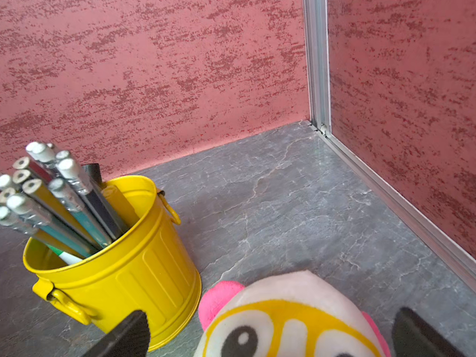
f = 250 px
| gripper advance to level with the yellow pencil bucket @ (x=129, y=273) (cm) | 7 |
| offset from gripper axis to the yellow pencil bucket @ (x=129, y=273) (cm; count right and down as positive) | -9, 5 |
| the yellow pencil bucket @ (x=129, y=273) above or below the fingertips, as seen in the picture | above |
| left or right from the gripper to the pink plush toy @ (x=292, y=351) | right |
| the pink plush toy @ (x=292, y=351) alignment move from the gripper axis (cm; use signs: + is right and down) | 1, 4 |
